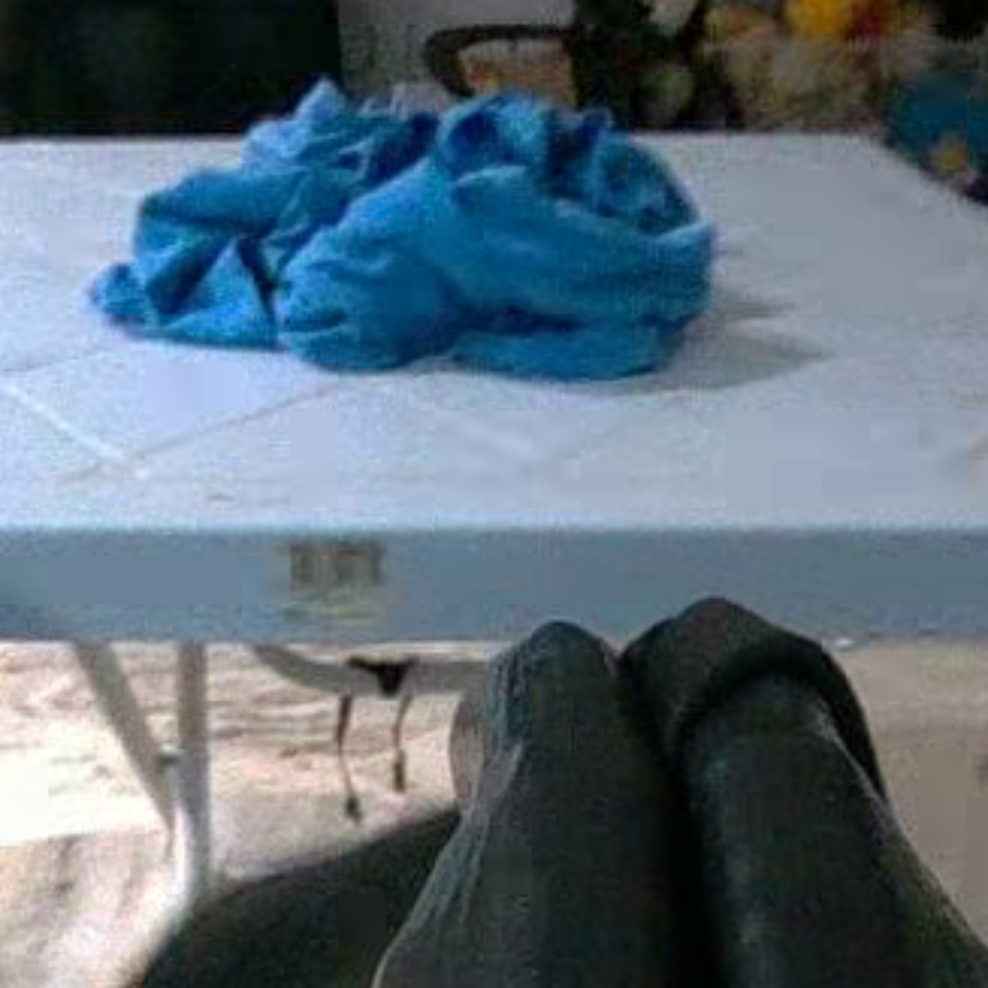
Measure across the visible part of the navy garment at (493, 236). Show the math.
Real span ≈ 24.2 cm
Edge pixels: (139, 215), (712, 249)
Span in pixels = √((712 − 139)² + (249 − 215)²) = 574 px
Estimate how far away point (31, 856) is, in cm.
127.3
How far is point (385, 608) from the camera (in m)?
0.382
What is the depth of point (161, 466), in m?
0.402
